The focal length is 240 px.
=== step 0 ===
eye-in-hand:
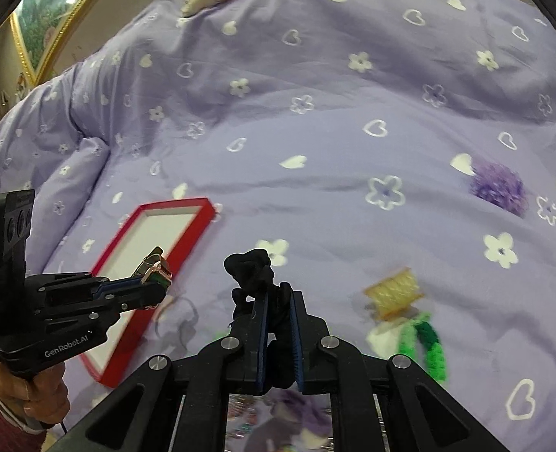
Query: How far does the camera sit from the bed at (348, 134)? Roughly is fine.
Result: 34 centimetres
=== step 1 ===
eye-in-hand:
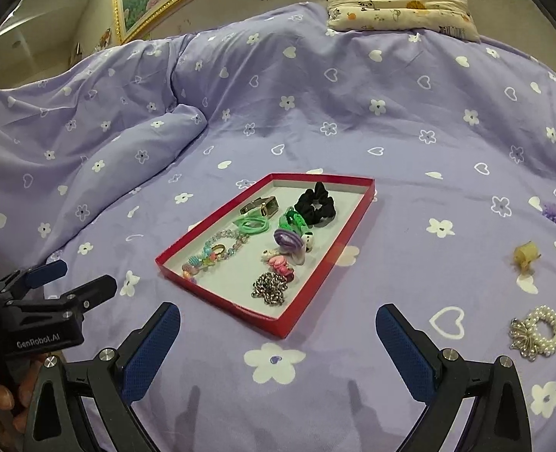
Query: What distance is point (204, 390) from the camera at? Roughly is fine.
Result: 14 centimetres
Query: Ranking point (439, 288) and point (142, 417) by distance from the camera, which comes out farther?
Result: point (439, 288)
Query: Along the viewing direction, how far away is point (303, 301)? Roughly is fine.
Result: 20 centimetres
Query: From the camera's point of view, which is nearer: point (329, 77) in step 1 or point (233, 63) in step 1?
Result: point (329, 77) in step 1
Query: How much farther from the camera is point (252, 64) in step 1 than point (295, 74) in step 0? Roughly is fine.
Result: 19 centimetres
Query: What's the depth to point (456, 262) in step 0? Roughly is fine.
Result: 17 centimetres
